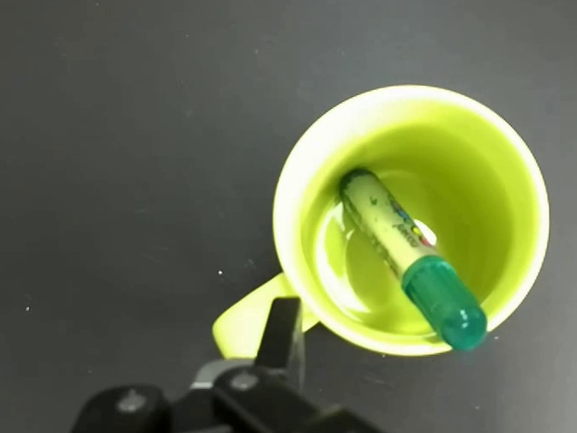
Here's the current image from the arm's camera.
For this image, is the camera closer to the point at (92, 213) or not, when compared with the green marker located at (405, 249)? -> nope
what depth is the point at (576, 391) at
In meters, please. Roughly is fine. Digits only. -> 0.27
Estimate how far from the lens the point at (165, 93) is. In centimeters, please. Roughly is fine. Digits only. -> 31
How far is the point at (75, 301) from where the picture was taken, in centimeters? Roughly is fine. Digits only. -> 30
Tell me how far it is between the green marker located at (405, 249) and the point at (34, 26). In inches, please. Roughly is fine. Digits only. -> 9
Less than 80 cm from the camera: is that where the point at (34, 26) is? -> yep
